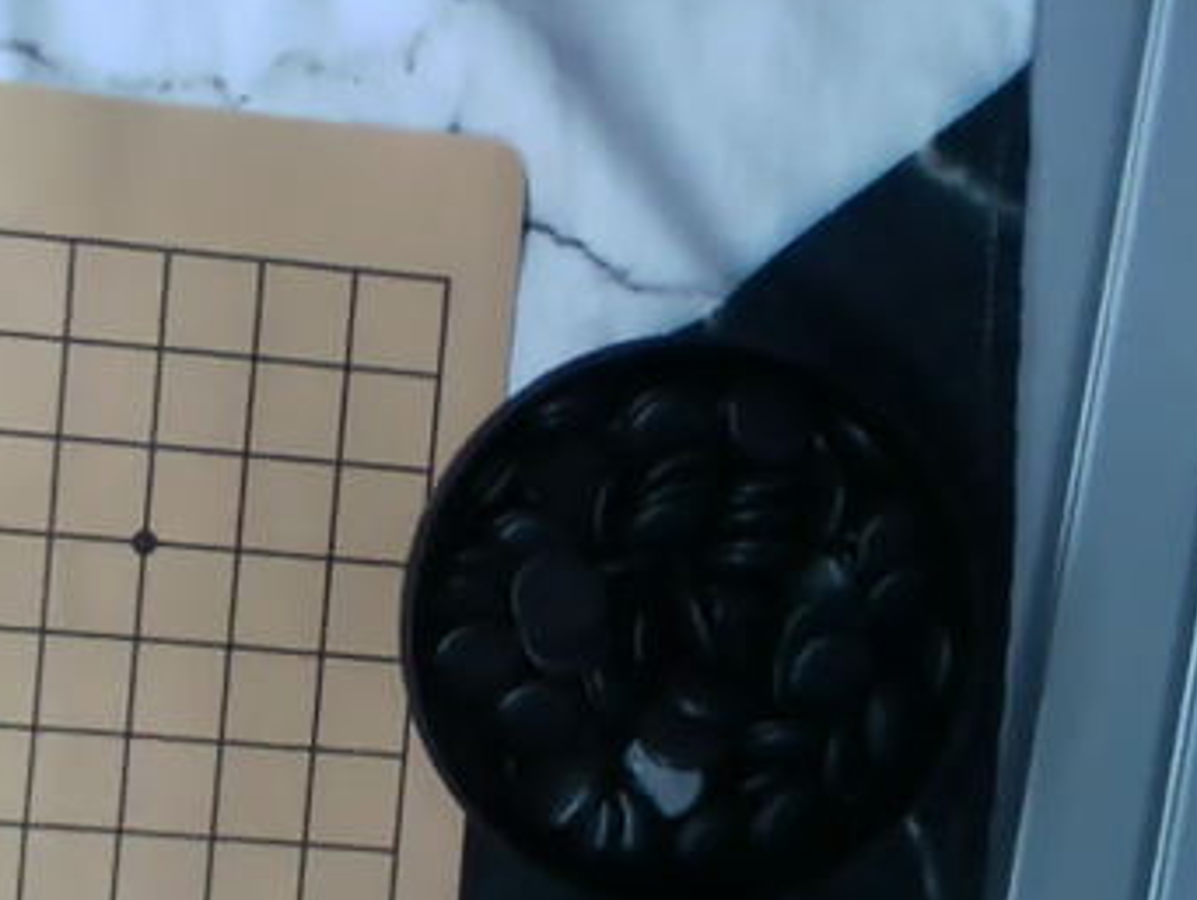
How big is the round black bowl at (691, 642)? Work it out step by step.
Real size: about 13.0 cm
Opposite edges: (422, 518), (958, 733)
Apparent size = sqrt((958 - 422)^2 + (733 - 518)^2) = 578 px
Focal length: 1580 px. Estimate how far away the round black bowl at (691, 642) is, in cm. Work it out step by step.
Depth = focal length * real size / apparent size = 1580 * 13.0 / 578 = 35.5 cm
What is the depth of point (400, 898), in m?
0.393
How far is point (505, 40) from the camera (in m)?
0.381
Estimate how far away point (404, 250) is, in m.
0.385
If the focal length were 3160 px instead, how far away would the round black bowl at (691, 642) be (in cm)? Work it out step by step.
Depth = focal length * real size / apparent size = 3160 * 13.0 / 578 = 71.1 cm
